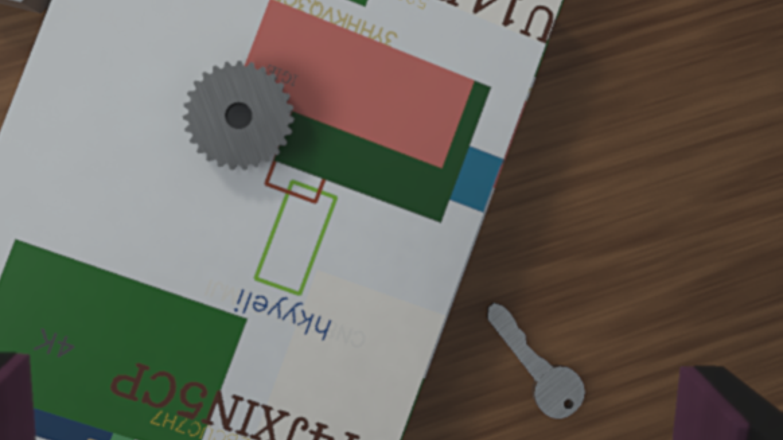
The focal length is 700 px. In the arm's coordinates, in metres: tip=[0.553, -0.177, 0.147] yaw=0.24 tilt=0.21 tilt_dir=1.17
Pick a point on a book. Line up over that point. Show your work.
Book: at (276, 259)
Where the gripper would land: (311, 283)
Error right in the picture ~ -0.011 m
Error up in the picture ~ 0.008 m
Picture right, in the arm's axes = (cos(yaw), sin(yaw)) = (cos(0.24), sin(0.24)) = (0.971, 0.238)
Picture up, in the arm's axes = (-sin(yaw), cos(yaw)) = (-0.238, 0.971)
Move = error right * picture right + error up * picture up = -0.011 * (0.971, 0.238) + 0.008 * (-0.238, 0.971) = (-0.013, 0.005) m
Goal = tip + move = (0.553, -0.177) + (-0.013, 0.005) = (0.540, -0.172) m
Distance to move = sqrt((-0.013)**2 + 0.005**2) = 0.014 m
Already lined up (within 0.02 m)? 0.014 < 0.02, so yes
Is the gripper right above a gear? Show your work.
Gear: at (217, 105)
Where the gripper would land: (311, 283)
Error right in the picture ~ -0.029 m
Error up in the picture ~ 0.054 m
Picture right, in the arm's axes = (cos(yaw), sin(yaw)) = (cos(0.24), sin(0.24)) = (0.971, 0.238)
Picture up, in the arm's axes = (-sin(yaw), cos(yaw)) = (-0.238, 0.971)
Move = error right * picture right + error up * picture up = -0.029 * (0.971, 0.238) + 0.054 * (-0.238, 0.971) = (-0.041, 0.046) m
Goal = tip + move = (0.553, -0.177) + (-0.041, 0.046) = (0.512, -0.131) m
Distance to move = sqrt((-0.041)**2 + 0.046**2) = 0.062 m
Lined up (within 0.02 m)? 0.062 >= 0.02, so no
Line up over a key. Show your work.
Key: at (544, 374)
Where the gripper would land: (311, 283)
Error right in the picture ~ 0.089 m
Error up in the picture ~ -0.041 m
Picture right, in the arm's axes = (cos(yaw), sin(yaw)) = (cos(0.24), sin(0.24)) = (0.971, 0.238)
Picture up, in the arm's axes = (-sin(yaw), cos(yaw)) = (-0.238, 0.971)
Move = error right * picture right + error up * picture up = 0.089 * (0.971, 0.238) + (-0.041) * (-0.238, 0.971) = (0.096, -0.019) m
Goal = tip + move = (0.553, -0.177) + (0.096, -0.019) = (0.649, -0.196) m
Distance to move = sqrt(0.096**2 + (-0.019)**2) = 0.098 m
Already lined up (within 0.02 m)? 0.098 >= 0.02, so no
